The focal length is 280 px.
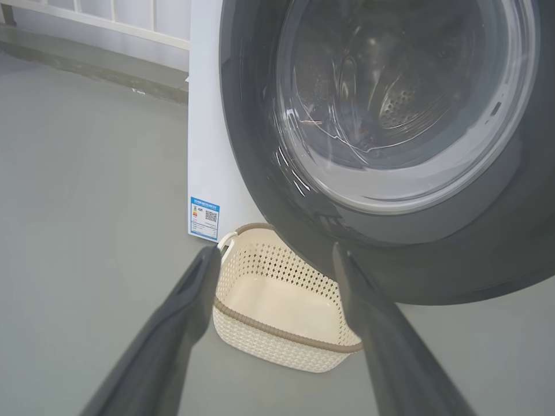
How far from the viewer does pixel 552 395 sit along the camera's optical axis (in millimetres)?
530

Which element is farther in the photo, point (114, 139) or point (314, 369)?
point (114, 139)

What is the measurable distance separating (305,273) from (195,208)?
0.266 metres

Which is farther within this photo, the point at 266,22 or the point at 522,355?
the point at 522,355

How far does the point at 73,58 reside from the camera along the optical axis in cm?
106.3

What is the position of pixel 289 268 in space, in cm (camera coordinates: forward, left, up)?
(60.2, -2.5, -12.9)

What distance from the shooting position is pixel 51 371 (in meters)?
0.406

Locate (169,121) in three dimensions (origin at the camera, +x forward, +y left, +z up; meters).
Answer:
(1.035, 0.396, 0.316)

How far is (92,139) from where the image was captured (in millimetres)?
864

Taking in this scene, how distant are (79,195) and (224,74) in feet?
1.706

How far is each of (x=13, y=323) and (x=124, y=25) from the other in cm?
106.4

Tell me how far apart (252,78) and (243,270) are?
37.6cm

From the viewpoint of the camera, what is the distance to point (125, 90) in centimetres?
115.0

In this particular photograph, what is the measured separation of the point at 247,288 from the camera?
593 mm

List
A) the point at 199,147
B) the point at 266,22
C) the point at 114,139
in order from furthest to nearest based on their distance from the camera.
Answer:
the point at 114,139, the point at 199,147, the point at 266,22

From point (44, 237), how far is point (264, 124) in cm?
51.4

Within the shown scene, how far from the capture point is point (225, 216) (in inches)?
23.16

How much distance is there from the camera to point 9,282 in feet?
1.606

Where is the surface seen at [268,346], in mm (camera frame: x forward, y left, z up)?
(422, 13, -204)

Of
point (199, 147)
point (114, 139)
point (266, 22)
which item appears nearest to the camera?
point (266, 22)

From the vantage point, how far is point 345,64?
41.5 cm

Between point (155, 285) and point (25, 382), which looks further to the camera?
point (155, 285)
